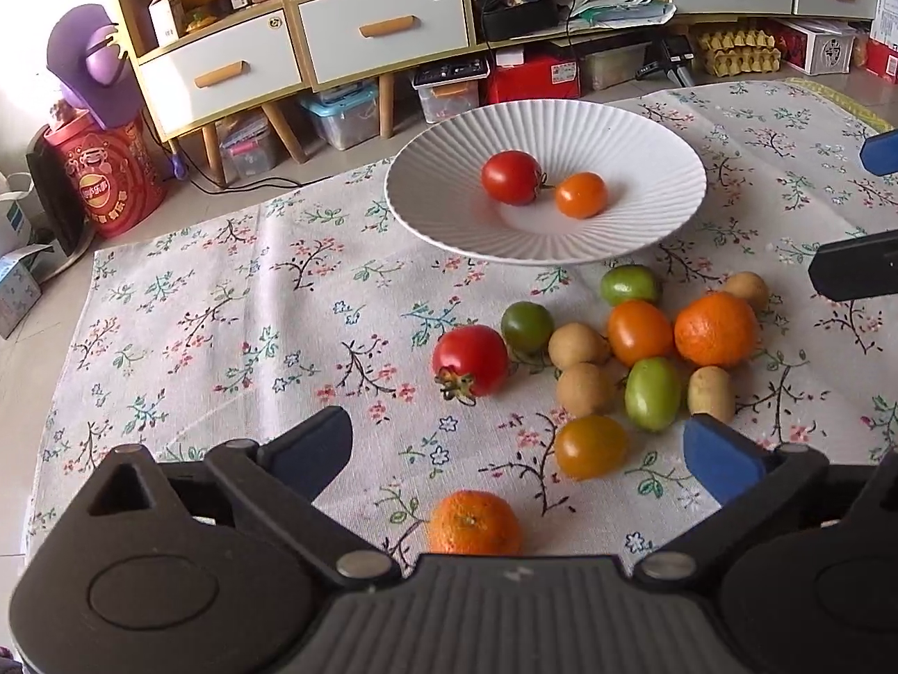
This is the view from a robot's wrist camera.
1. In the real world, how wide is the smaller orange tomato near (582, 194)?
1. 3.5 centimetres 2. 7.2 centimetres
1. 3.5 centimetres
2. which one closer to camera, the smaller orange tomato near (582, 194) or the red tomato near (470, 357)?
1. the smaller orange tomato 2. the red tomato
2. the red tomato
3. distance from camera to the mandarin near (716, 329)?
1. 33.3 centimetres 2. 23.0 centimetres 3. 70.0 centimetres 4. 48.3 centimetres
2. 23.0 centimetres
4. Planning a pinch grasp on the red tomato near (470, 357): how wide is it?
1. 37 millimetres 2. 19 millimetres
1. 37 millimetres
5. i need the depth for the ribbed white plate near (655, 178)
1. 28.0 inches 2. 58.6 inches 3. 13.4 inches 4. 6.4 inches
3. 13.4 inches
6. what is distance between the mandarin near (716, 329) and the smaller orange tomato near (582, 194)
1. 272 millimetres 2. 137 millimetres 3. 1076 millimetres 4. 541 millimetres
2. 137 millimetres
